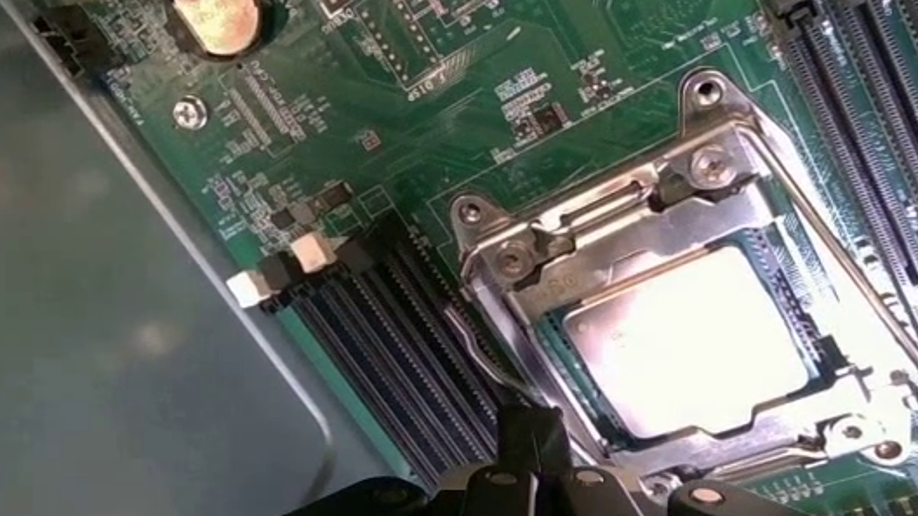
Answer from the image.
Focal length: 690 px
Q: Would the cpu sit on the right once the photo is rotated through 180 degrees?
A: no
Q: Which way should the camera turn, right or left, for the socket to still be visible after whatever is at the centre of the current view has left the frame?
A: right
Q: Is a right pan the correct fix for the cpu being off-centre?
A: yes
